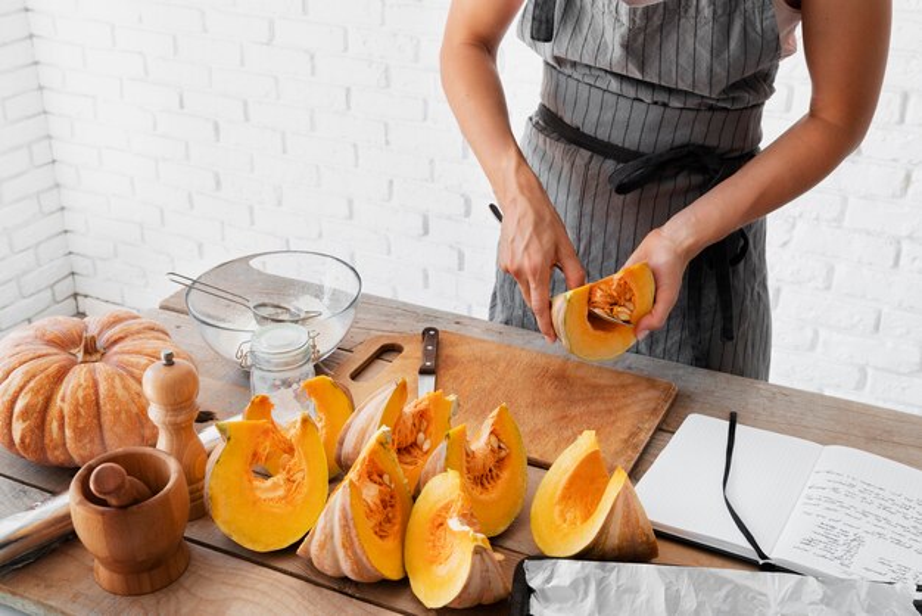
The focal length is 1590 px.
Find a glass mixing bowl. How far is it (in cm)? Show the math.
Pixel: (276, 289)
Edges: (187, 308), (361, 286)
Size in the image = √((361 − 187)² + (308 − 286)²) = 175 px
Real size ≈ 22.8 cm
Distance from the camera = focal length × real size ÷ size in the image = 1590 × 22.8 ÷ 175 = 207.2 cm
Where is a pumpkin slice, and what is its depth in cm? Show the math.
Pixel: (364, 519)
Edges: (345, 576), (389, 429)
Size in the image = √((389 − 345)² + (576 − 429)²) = 153 px
Real size ≈ 15.2 cm
Distance from the camera = focal length × real size ÷ size in the image = 1590 × 15.2 ÷ 153 = 158.0 cm
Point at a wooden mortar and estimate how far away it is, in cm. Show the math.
Pixel: (134, 526)
Edges: (134, 447), (134, 594)
Size in the image = 594 − 447 = 147 px
Real size ≈ 14.3 cm
Distance from the camera = focal length × real size ÷ size in the image = 1590 × 14.3 ÷ 147 = 154.7 cm
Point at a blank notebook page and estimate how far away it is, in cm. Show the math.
Pixel: (748, 484)
Edges: (638, 494), (809, 473)
Size in the image = √((809 − 638)² + (494 − 473)²) = 172 px
Real size ≈ 18.8 cm
Distance from the camera = focal length × real size ÷ size in the image = 1590 × 18.8 ÷ 172 = 173.8 cm
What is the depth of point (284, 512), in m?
1.623
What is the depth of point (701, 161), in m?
2.071
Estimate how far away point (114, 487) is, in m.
1.506
